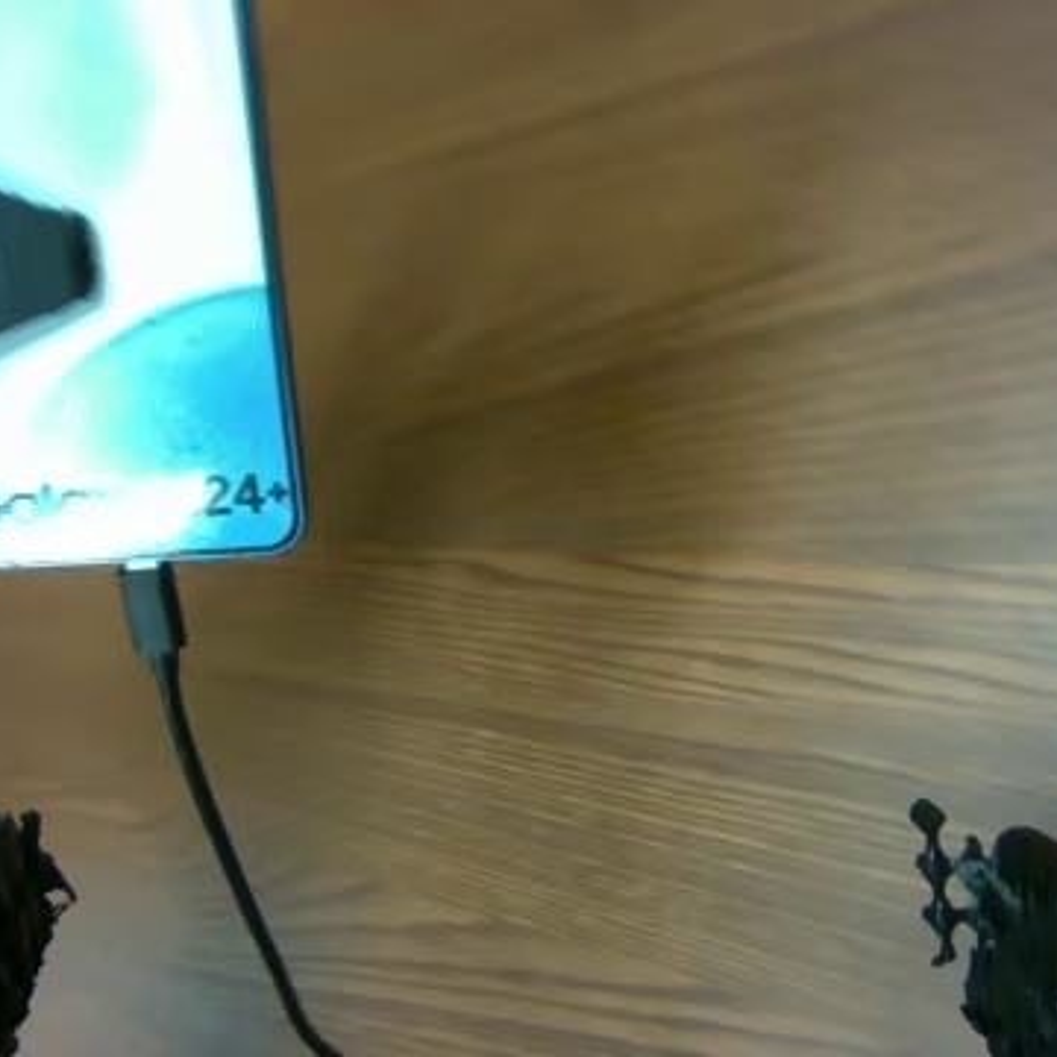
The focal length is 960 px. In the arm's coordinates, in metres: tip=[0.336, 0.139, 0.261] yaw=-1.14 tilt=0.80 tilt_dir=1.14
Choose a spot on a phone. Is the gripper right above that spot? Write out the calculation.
Phone: at (110, 415)
Where the gripper would land: (982, 731)
Gap right in the picture ≈ -0.124 m
Gap up in the picture ≈ 0.071 m
Picture right, in the arm's axes = (cos(yaw), sin(yaw)) = (cos(-1.14), sin(-1.14)) = (0.418, -0.909)
Picture up, in the arm's axes = (-sin(yaw), cos(yaw)) = (0.909, 0.418)
Move = gap right × picture right + gap up × picture up = -0.124 × (0.418, -0.909) + 0.071 × (0.909, 0.418) = (0.013, 0.142) m
New position = tip + move = (0.336, 0.139) + (0.013, 0.142) = (0.349, 0.281) m
Length of the move = √(0.013² + 0.142²) = 0.143 m
Lined up (within 0.02 m)? 0.143 ≥ 0.02, so no
